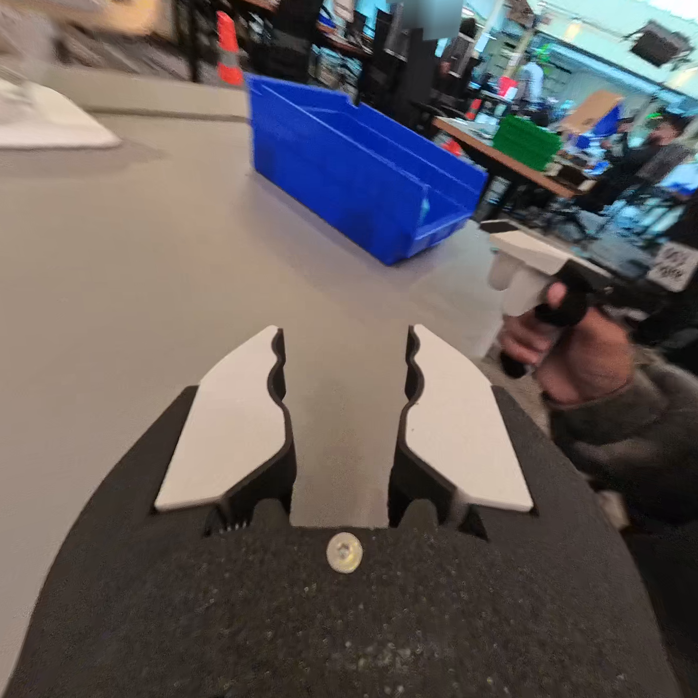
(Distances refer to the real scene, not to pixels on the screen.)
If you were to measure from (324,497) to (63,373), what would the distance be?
6.71 inches

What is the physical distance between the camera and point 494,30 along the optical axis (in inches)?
191.89

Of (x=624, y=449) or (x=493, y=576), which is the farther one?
(x=624, y=449)

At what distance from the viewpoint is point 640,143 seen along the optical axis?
8.592ft

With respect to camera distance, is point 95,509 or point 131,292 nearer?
point 95,509

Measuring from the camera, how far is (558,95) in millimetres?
4609

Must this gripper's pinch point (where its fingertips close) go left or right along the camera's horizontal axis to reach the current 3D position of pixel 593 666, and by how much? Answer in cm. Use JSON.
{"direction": "right", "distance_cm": 3.3}

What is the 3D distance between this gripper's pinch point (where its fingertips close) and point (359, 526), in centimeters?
12.0

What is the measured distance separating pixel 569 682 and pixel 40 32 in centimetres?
53.8

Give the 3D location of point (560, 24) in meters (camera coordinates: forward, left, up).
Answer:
(4.386, -3.161, 4.860)

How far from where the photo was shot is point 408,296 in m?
0.34

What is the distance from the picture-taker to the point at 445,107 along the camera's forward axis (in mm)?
1998

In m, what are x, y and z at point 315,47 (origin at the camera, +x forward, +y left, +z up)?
(4.245, 0.482, 4.366)

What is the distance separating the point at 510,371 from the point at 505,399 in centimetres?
25.1

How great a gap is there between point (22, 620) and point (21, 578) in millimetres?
15

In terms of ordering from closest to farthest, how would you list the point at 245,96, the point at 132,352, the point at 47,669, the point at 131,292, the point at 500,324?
1. the point at 47,669
2. the point at 132,352
3. the point at 131,292
4. the point at 500,324
5. the point at 245,96

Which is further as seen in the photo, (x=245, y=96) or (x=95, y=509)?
(x=245, y=96)

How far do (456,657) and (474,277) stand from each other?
45.5cm

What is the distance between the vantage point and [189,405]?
0.08m

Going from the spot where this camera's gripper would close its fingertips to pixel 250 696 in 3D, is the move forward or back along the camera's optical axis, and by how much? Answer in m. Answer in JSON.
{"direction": "back", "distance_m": 0.107}

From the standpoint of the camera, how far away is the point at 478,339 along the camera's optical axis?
0.34 m

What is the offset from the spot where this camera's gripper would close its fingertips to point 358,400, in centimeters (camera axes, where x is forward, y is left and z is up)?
(8.4, -0.8, -5.0)

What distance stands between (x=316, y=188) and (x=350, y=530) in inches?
16.00

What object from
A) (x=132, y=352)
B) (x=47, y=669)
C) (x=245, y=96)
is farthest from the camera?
(x=245, y=96)

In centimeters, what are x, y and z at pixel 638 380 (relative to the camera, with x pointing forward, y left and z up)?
(25.9, -25.6, -2.8)

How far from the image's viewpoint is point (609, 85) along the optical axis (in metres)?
4.25

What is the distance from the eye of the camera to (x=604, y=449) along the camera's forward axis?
0.924 ft
